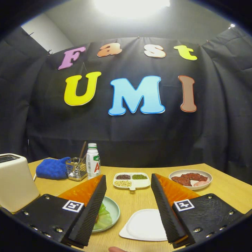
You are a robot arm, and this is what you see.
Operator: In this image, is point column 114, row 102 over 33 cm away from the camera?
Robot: yes
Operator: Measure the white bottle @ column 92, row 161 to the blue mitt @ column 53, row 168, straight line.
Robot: 22.8 cm
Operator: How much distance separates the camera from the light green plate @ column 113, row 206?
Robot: 26.0 cm
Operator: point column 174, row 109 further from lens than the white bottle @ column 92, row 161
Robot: yes
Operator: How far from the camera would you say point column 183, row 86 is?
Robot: 69.2 cm
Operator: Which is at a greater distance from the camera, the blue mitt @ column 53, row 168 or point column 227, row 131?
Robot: point column 227, row 131
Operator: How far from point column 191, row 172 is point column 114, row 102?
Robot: 67.2 cm
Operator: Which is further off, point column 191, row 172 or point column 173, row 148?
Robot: point column 173, row 148
